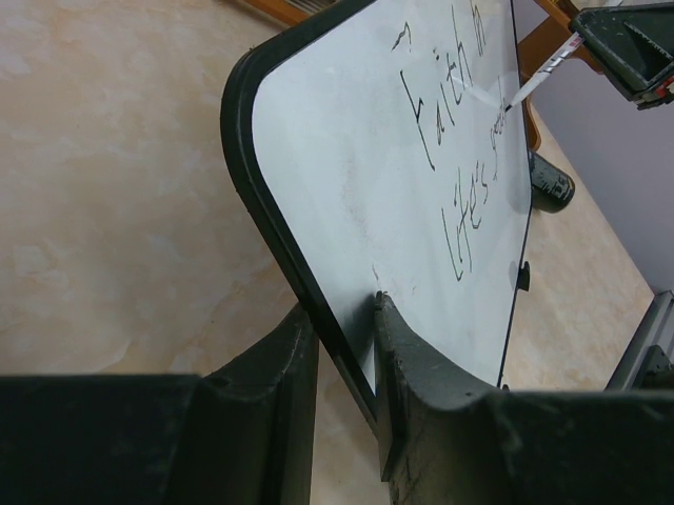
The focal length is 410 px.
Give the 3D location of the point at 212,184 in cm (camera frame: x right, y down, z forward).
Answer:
(-9.1, -4.8, 28.7)

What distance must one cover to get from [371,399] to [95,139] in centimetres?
23.2

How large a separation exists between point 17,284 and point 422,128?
210 mm

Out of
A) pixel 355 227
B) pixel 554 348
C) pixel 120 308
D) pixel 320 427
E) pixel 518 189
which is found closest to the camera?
pixel 355 227

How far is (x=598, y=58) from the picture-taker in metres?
0.338

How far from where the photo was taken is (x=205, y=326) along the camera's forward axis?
243 millimetres

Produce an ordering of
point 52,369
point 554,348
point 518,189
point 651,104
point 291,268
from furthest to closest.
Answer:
point 554,348, point 518,189, point 651,104, point 52,369, point 291,268

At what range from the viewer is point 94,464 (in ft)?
0.101

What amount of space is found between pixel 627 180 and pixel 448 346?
0.707 metres

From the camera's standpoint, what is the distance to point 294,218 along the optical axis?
110mm

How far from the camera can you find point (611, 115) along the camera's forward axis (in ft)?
2.359

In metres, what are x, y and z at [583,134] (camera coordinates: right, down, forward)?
(0.448, -0.221, 0.755)

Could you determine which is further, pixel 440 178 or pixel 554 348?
pixel 554 348

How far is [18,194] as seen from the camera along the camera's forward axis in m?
0.216

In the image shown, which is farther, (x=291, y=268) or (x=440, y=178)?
(x=440, y=178)

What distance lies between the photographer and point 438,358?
0.089 metres

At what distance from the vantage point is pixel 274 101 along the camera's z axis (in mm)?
104

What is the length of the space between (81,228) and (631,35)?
411 mm

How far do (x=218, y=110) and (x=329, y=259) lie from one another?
244 mm

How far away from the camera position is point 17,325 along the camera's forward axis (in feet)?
0.632

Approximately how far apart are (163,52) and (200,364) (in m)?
0.238

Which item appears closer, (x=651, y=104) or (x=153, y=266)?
(x=153, y=266)

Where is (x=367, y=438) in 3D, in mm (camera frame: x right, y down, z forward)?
(16, 124, 274)
